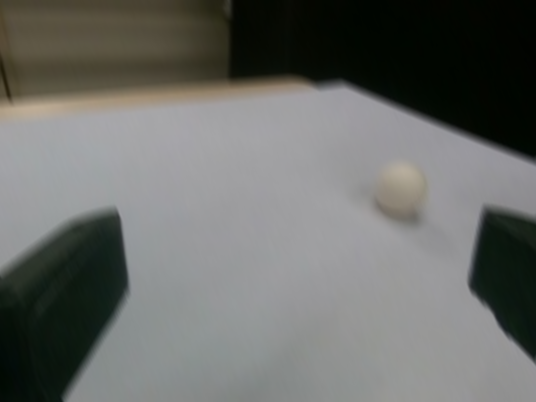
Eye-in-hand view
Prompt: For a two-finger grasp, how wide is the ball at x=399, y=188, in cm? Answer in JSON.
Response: {"result_cm": 3.8}

